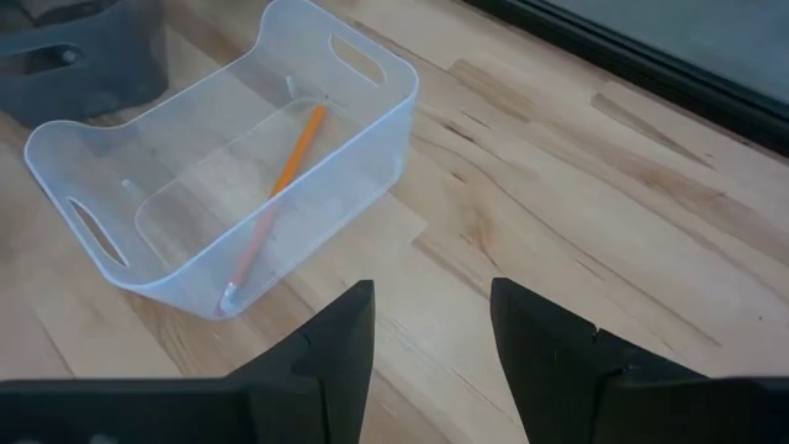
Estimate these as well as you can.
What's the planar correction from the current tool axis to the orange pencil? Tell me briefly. 3.2 inches to the left and 0.2 inches up should do it.
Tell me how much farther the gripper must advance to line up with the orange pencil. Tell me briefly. About 8.7 inches along the axis.
